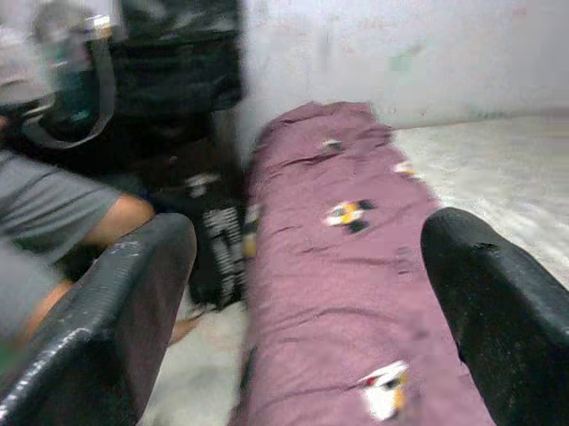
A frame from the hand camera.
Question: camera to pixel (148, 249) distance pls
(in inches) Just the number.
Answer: 2.9

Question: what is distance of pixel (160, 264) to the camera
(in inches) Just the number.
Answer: 3.0

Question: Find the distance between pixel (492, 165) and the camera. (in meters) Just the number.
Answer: 1.054

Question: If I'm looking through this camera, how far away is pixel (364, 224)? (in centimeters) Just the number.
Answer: 82.7

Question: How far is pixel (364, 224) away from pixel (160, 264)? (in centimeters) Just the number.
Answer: 77.7

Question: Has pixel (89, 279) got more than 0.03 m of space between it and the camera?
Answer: yes

